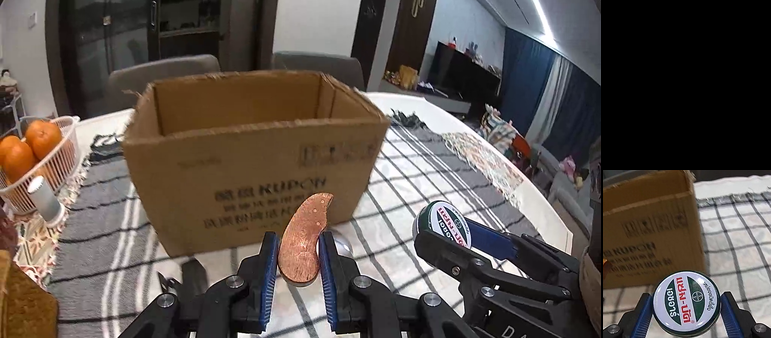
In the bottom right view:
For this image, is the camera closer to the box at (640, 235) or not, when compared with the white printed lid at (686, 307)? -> No.
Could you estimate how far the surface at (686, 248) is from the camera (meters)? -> 0.229 meters.
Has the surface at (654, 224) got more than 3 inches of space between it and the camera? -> Yes.
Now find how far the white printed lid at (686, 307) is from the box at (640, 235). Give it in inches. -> 5.4 inches.
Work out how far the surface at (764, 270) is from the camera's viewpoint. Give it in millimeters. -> 261 millimeters.
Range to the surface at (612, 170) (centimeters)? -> 137.2 centimeters.
